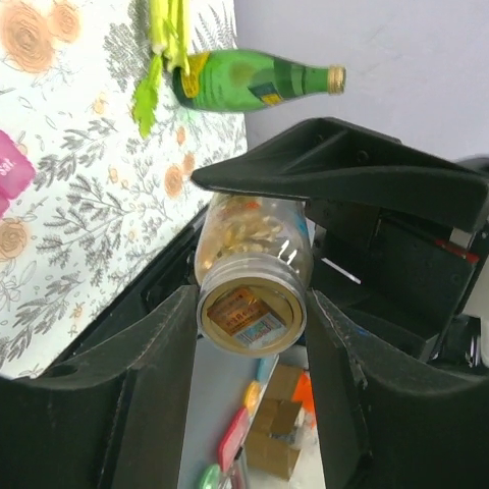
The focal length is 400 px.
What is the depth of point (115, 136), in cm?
37.3
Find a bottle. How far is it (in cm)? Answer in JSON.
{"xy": [229, 80], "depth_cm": 42.5}
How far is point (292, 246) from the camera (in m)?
0.16
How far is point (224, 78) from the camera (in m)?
0.43
